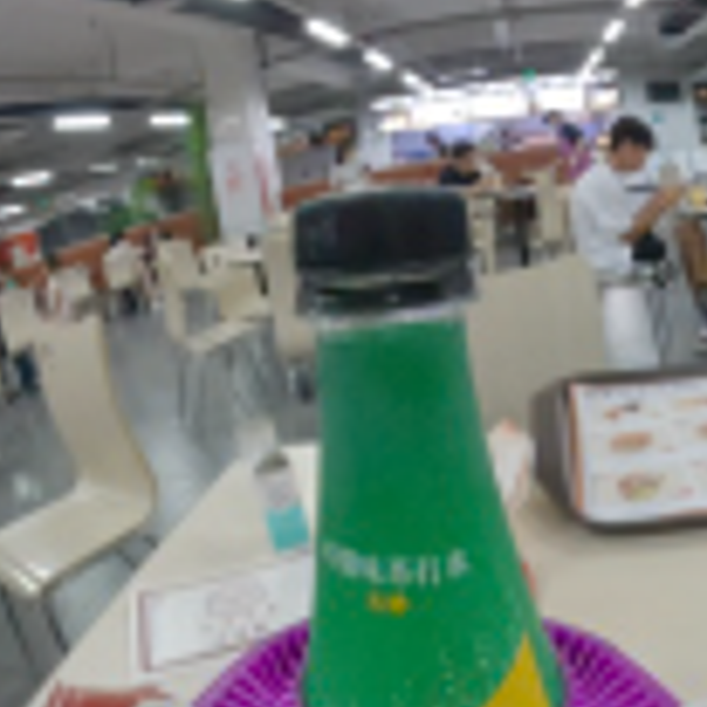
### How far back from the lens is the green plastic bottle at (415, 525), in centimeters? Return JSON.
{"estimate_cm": 8.4}

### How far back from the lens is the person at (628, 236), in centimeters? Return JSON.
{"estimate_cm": 226.2}

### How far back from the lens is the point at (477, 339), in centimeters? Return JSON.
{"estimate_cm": 81.2}

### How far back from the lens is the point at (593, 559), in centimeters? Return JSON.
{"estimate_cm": 37.2}

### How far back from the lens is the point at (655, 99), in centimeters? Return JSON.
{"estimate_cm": 671.0}

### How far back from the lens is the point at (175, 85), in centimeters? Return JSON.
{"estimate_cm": 723.9}

